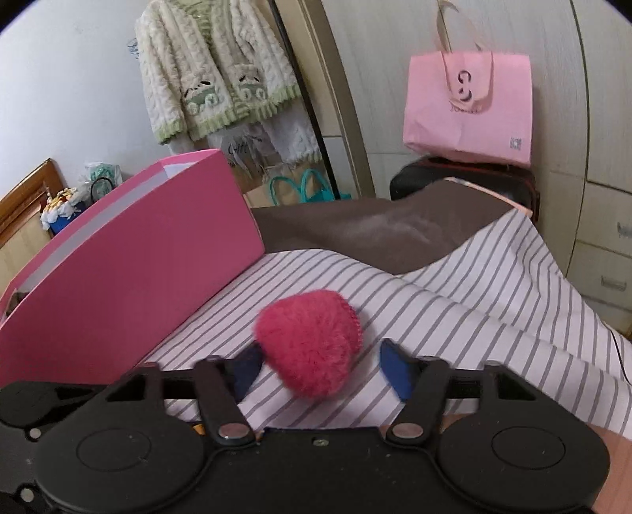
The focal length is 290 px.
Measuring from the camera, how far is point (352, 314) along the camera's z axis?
0.531 ft

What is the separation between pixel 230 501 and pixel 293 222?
0.336 metres

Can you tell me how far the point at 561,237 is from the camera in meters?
0.613

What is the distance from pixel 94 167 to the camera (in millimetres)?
1024

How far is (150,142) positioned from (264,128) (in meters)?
0.666

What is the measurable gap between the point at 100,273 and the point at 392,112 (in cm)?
83.2

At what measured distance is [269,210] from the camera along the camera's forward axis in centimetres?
39.5

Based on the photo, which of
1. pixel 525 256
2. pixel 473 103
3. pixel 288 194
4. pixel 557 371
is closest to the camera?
pixel 557 371

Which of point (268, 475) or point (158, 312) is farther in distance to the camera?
point (158, 312)

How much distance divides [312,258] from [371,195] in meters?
1.038

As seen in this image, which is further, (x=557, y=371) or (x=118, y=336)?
(x=118, y=336)

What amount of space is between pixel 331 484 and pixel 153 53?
111.8 centimetres

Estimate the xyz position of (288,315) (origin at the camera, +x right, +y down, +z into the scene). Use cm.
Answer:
(-1.6, 1.8, 15.0)

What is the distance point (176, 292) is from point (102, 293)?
65mm

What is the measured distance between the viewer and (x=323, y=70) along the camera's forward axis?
34.58 inches

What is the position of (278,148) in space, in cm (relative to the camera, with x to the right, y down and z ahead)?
(-17.3, -55.1, 114.6)

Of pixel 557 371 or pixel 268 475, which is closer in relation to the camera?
pixel 268 475

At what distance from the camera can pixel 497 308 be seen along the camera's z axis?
0.189 m

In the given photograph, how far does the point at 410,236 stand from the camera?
28.6 cm

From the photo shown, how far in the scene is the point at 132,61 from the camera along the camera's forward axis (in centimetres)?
94.7

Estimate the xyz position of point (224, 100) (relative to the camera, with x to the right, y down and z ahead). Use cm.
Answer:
(-31.8, -59.8, 81.6)

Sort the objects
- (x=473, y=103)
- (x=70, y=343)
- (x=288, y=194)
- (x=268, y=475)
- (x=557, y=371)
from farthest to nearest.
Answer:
(x=288, y=194), (x=473, y=103), (x=70, y=343), (x=557, y=371), (x=268, y=475)

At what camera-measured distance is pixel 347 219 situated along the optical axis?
33.8cm
